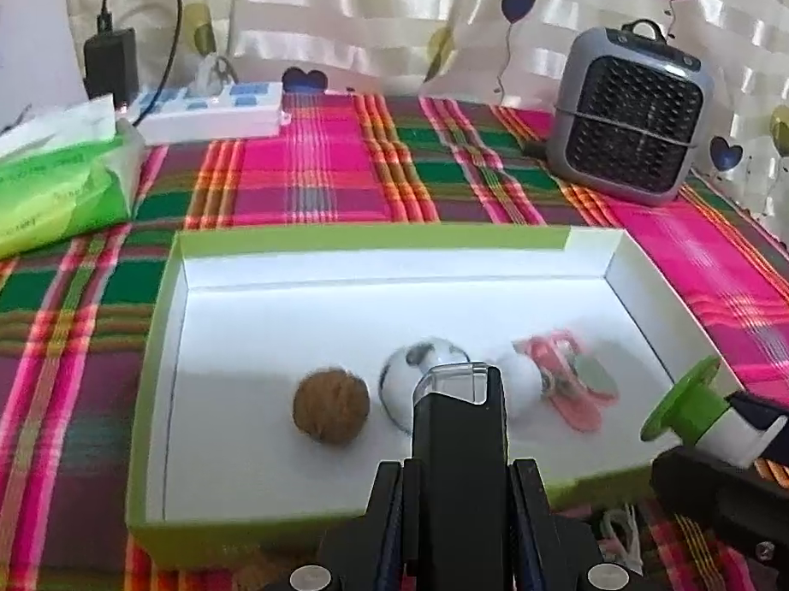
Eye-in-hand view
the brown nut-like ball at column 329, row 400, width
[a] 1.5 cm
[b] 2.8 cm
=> [b] 2.8 cm
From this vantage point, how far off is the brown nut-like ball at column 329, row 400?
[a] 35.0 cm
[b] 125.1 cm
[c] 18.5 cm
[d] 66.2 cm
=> [c] 18.5 cm
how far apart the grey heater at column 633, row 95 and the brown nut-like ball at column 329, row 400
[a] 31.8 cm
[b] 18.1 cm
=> [a] 31.8 cm
